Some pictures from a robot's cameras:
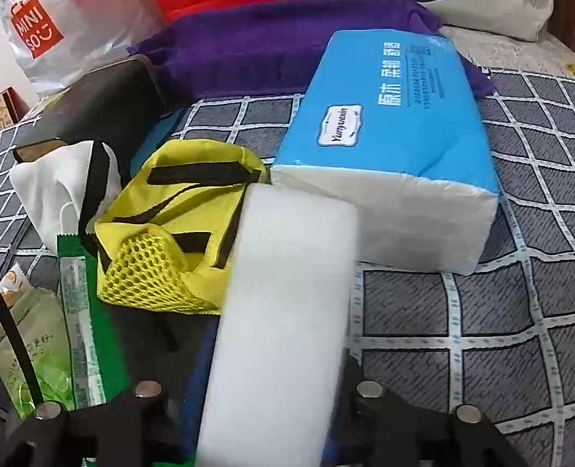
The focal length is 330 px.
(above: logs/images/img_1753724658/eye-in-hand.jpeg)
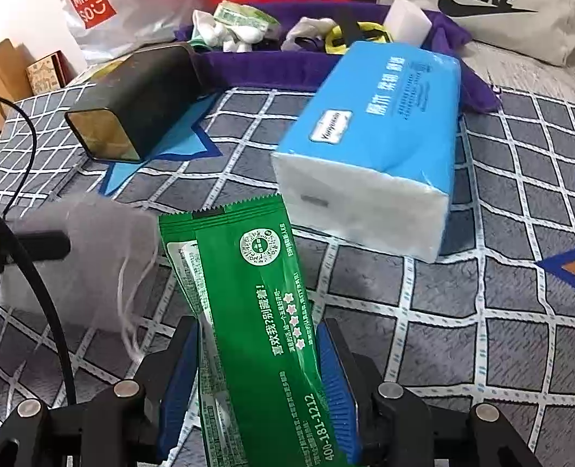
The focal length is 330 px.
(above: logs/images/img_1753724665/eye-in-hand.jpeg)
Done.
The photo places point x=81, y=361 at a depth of 16.0 cm.
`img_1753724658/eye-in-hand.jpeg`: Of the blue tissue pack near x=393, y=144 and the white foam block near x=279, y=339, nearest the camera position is the white foam block.
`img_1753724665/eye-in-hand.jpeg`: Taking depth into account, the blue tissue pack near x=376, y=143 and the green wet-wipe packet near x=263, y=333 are 9.8 cm apart.
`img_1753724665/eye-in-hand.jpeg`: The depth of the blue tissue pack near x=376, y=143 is 14.8 cm.
